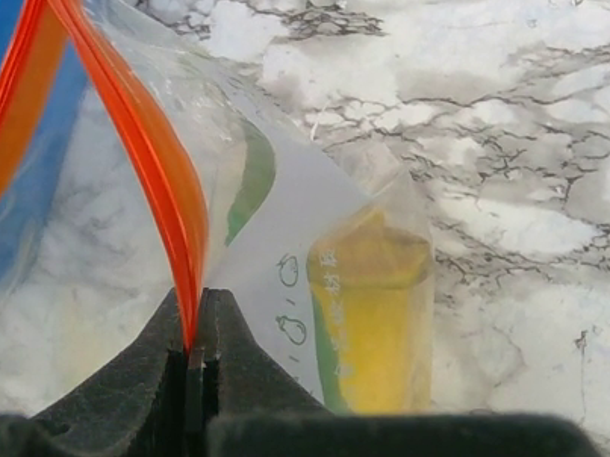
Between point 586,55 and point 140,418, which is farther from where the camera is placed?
point 586,55

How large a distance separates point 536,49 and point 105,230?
0.288 meters

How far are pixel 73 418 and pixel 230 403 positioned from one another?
0.063 ft

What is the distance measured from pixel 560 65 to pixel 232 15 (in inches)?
8.21

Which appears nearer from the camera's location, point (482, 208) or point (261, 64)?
point (482, 208)

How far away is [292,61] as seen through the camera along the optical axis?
16.29 inches

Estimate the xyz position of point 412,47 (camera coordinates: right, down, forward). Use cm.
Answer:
(6.1, -10.4, 38.6)

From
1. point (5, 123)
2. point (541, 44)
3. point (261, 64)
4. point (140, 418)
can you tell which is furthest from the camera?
point (261, 64)

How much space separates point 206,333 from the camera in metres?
0.114

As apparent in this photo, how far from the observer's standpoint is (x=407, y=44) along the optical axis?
38.8 cm

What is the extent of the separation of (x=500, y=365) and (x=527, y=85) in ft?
0.479

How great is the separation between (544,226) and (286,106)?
16.4 centimetres

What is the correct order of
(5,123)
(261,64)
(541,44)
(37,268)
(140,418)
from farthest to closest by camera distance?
(37,268), (261,64), (541,44), (5,123), (140,418)

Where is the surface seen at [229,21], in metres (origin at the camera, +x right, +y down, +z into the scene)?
(-0.052, -0.140, 0.438)

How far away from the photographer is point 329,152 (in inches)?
15.40

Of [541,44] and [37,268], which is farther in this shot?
[37,268]

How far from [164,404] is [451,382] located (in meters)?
0.277

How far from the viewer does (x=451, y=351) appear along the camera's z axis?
0.343 meters

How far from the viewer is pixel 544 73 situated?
356mm

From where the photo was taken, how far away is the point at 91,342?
1.392 feet

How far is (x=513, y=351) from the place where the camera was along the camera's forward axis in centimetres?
33.3

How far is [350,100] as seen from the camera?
0.393 m

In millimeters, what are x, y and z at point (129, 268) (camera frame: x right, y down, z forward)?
(-117, 27, 426)
